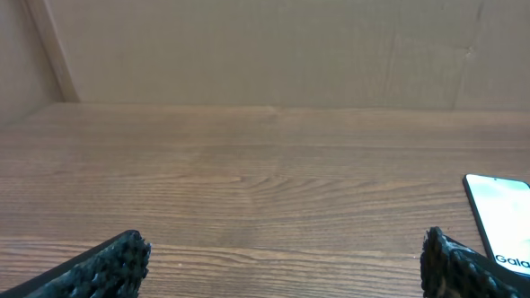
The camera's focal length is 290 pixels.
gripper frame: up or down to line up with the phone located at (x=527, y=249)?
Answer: Down
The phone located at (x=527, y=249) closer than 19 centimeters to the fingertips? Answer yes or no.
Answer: No
